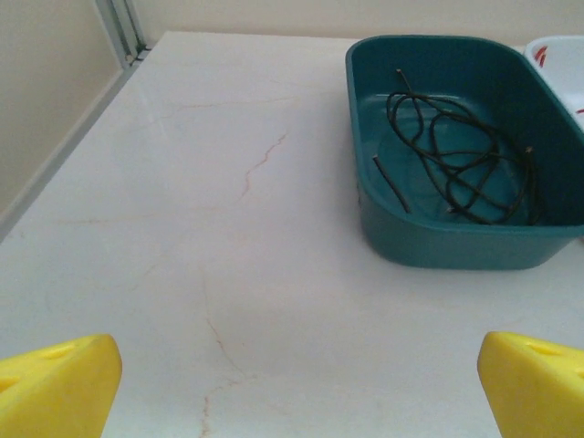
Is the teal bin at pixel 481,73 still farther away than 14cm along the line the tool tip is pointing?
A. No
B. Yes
B. Yes
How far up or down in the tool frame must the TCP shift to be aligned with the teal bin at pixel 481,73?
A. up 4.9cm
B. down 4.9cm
A. up 4.9cm
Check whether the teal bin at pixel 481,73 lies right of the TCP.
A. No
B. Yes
B. Yes
